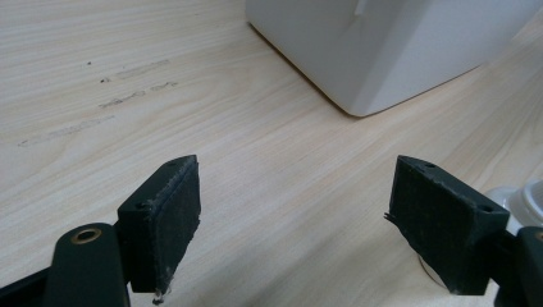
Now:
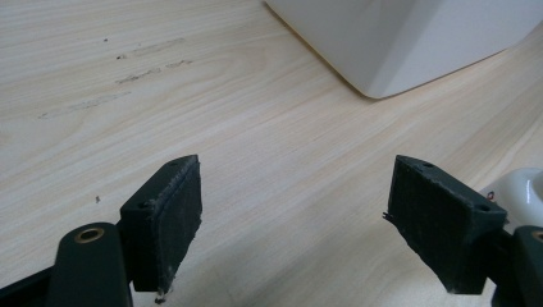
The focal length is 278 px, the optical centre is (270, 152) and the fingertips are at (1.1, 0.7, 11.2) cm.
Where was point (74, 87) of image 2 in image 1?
[56, 113]
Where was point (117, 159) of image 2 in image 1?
[100, 186]
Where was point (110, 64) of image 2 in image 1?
[94, 88]
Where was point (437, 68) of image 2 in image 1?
[417, 85]
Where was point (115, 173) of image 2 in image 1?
[99, 201]
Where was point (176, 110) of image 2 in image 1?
[161, 133]
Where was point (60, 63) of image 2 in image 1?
[42, 88]
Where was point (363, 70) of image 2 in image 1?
[346, 89]
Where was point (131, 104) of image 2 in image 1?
[115, 128]
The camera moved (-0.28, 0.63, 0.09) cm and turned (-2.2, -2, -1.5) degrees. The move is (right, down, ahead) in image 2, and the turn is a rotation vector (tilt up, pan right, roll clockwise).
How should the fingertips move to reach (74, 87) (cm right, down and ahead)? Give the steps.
Match in image 1: (56, 113)
Lens distortion: small
Corrected for the turn = (56, 113) rotated by (2.2, 2, 1.5) degrees = (71, 98)
Shift in y = 98 - 87 = 11 px
Pixels from centre = 98 - 152 = -54 px
Depth = (focal length × move down - pixels from centre × move ahead) / shift = (278 × 0.63 - (-54) × 0.09) / 11 = (175.14 - (-4.86)) / 11 = 180 / 11 = 16.4 cm
Right of the camera = (x - centre x) × depth / focal length = (74 - 270) × 16.4 / 278 = -11.6 cm
Down from the camera = (y - centre y) × depth / focal length = (87 - 152) × 16.4 / 278 = -3.8 cm
Offset = (right, down, depth) - fingertips = (-11.6, -3.8, 16.4) - (1.1, 0.7, 11.2) = (-12.7, -4.5, 5.2) cm
Between the fingers? no
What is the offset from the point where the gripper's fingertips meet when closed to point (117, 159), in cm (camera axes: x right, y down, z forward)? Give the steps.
Match in image 1: (100, 186)
Lens distortion: small, but there's too little parallax to triangulate reliably
Estimated depth ≈ 14.4 cm
Right of the camera = (x - centre x) × depth / focal length = (117 - 270) × 14.4 / 278 = -7.9 cm
Down from the camera = (y - centre y) × depth / focal length = (159 - 152) × 14.4 / 278 = 0.4 cm
Offset = (right, down, depth) - fingertips = (-7.9, 0.4, 14.4) - (1.1, 0.7, 11.2) = (-9.0, -0.3, 3.2) cm
Between the fingers? no
